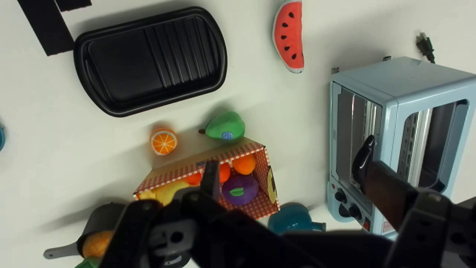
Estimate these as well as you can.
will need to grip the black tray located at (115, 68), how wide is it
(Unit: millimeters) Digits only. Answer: 153
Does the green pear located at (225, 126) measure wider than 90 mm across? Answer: no
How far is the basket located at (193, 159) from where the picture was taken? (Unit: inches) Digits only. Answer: 22.9
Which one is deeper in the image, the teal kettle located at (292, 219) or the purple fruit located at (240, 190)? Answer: teal kettle
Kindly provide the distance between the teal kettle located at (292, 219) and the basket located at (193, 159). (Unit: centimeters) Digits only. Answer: 33.5
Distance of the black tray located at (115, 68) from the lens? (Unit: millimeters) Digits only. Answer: 493
